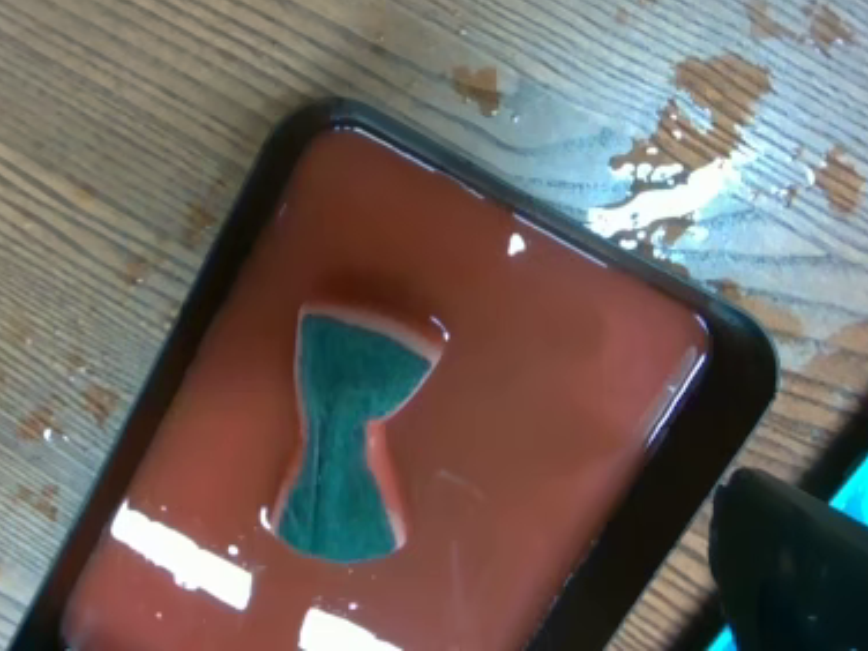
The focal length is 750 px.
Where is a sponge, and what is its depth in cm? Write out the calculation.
Location: (365, 352)
Edges: (332, 559), (375, 311)
Size in the image = sqrt((375 - 332)^2 + (559 - 311)^2) = 252 px
Physical size ≈ 9.4 cm
Depth = focal length * physical size / size in the image = 750 * 9.4 / 252 = 28.0 cm
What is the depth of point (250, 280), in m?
0.291
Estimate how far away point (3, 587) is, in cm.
32.2
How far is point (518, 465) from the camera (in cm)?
29.2
